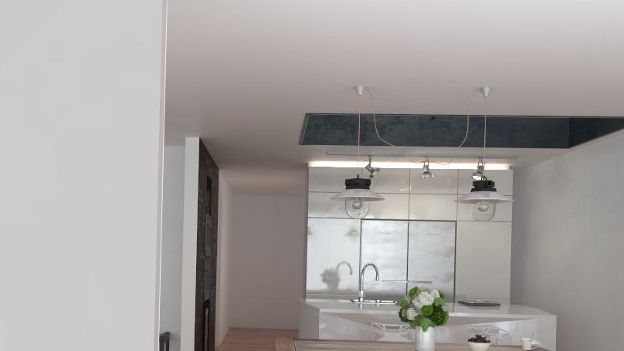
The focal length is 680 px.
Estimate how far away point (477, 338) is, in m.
4.444
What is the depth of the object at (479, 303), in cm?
690.0
